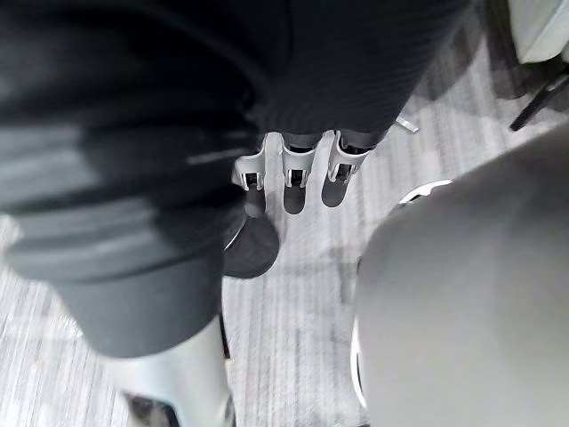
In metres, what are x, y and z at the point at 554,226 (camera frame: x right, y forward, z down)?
(0.087, 0.083, 0.001)

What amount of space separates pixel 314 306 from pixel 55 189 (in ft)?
1.892

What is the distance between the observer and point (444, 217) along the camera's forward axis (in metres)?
0.114

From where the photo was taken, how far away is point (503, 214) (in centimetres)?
9.6

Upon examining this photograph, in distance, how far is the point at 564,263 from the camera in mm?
77

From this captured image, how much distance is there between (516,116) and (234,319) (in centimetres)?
76.0

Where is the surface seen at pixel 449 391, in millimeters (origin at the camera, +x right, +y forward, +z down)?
(60, 92, 58)

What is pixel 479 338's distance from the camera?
0.087m

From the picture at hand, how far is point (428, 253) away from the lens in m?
0.113

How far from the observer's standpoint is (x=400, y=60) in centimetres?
5.9

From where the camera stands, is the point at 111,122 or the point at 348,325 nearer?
the point at 111,122

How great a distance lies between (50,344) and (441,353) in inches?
40.53

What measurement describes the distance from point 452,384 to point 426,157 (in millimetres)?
607

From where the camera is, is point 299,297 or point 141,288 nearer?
point 141,288

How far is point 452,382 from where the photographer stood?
9.1cm

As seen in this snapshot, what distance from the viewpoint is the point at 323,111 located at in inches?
2.78

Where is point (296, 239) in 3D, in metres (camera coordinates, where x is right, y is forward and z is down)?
(0.046, 0.631, 0.036)

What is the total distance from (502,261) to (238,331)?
0.594 meters

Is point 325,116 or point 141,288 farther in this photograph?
point 325,116

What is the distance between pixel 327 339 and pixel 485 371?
506mm

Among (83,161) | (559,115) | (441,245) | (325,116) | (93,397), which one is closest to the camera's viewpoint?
(83,161)

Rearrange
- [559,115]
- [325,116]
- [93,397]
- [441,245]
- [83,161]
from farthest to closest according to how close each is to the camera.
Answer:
[93,397] > [559,115] > [441,245] > [325,116] > [83,161]

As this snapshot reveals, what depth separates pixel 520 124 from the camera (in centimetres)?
54.6
